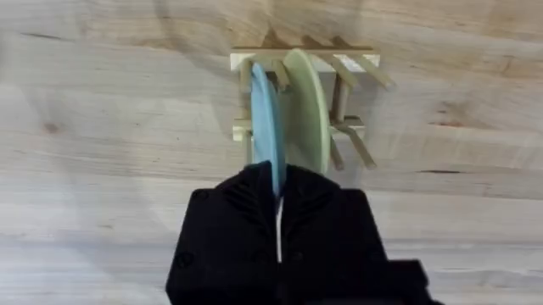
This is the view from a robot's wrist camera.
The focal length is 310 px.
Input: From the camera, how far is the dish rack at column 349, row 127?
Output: 29.9 centimeters
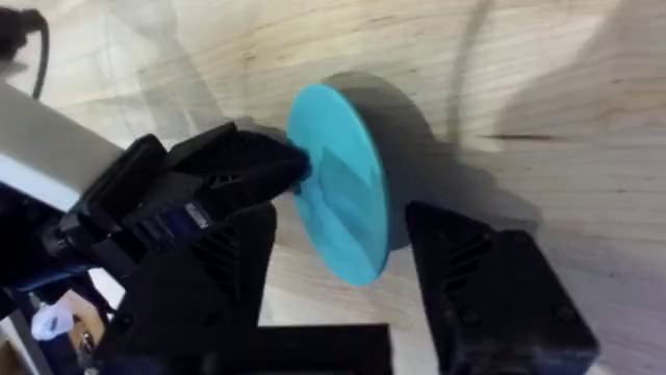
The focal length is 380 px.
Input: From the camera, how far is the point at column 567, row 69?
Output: 15.0 centimeters
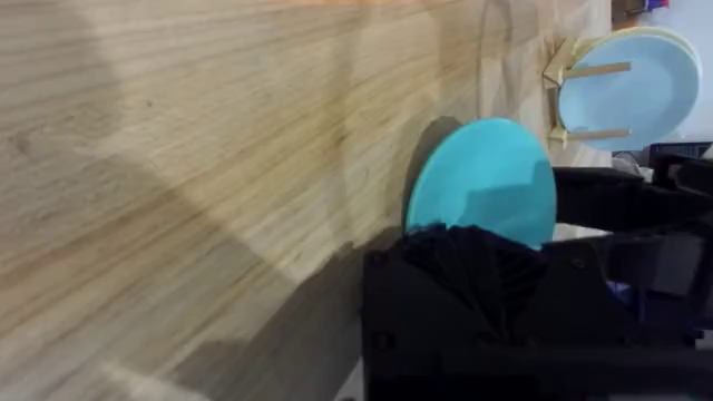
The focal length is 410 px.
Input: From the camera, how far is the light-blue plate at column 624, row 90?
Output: 39.0 centimeters
